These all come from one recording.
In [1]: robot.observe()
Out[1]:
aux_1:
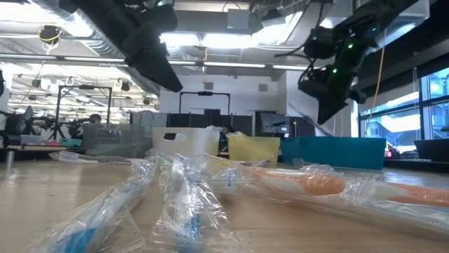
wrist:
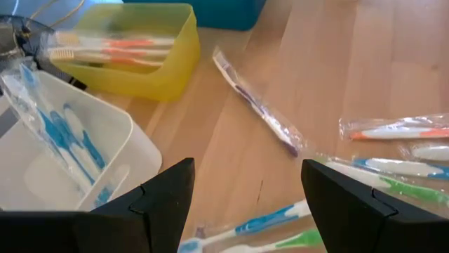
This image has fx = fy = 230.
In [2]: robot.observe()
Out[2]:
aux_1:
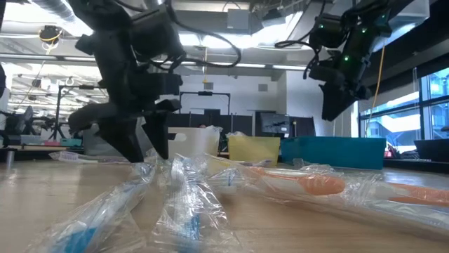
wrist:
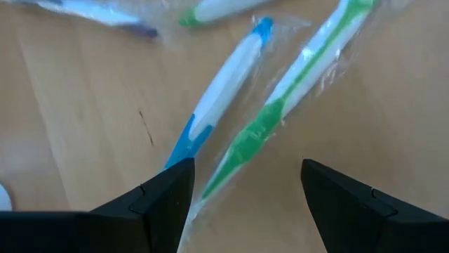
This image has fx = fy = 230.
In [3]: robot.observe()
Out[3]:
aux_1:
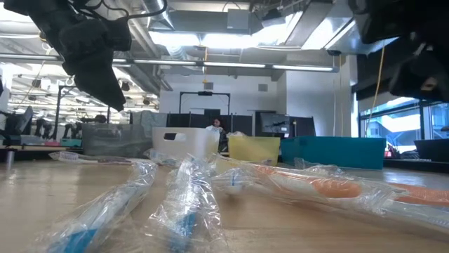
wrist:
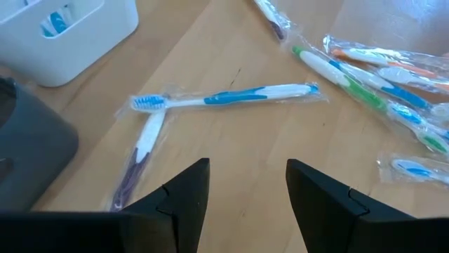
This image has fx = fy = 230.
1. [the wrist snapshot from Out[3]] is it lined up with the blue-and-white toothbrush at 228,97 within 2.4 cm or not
Yes
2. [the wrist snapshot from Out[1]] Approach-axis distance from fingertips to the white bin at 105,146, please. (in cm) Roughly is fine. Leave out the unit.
17
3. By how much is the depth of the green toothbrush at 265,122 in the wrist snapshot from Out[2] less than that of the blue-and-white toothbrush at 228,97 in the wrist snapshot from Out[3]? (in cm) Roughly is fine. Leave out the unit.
11
